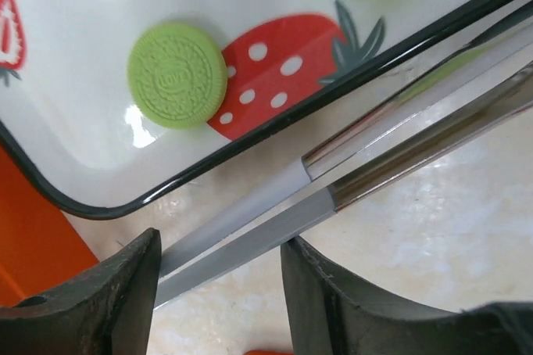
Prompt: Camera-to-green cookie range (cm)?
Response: 14.8 cm

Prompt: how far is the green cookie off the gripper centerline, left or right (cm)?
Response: left: 1.9 cm

